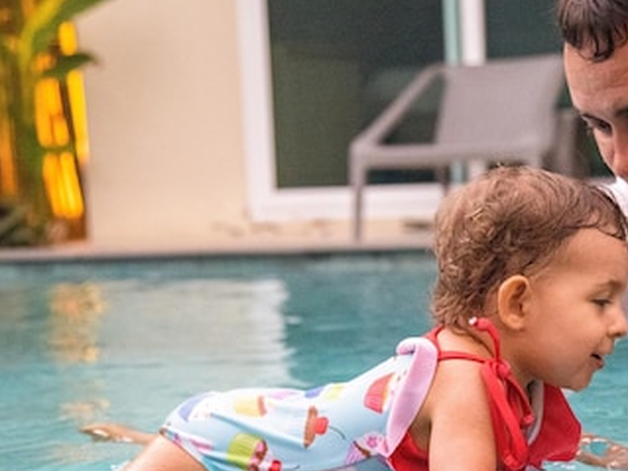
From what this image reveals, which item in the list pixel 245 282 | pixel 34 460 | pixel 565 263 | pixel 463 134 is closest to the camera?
pixel 565 263

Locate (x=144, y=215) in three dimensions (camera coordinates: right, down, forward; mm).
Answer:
(-1245, -143, 11714)

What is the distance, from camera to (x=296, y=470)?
3.07 m

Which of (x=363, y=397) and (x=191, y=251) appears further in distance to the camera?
(x=191, y=251)

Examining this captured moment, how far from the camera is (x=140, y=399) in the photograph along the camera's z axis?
4765mm

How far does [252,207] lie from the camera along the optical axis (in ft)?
37.8

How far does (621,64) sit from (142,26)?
950 centimetres

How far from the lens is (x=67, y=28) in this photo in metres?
12.1

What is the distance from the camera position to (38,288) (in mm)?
8793

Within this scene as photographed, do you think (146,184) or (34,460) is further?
(146,184)

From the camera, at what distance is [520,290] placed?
276 centimetres

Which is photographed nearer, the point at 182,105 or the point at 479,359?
the point at 479,359

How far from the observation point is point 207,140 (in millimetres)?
11547

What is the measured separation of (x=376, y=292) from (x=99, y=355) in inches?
73.6

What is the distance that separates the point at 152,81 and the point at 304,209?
4.77 feet

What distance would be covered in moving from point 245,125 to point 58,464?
308 inches

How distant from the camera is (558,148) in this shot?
394 inches

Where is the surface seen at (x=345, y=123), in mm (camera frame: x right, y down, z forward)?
(229, -812, 11443)

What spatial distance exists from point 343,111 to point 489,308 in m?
8.69

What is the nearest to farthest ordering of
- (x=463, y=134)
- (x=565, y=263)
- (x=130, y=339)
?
(x=565, y=263) < (x=130, y=339) < (x=463, y=134)

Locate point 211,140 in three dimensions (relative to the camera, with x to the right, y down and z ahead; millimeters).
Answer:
(-740, -685, 11530)

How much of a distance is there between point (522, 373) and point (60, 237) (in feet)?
30.0

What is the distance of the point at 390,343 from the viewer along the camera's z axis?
551cm
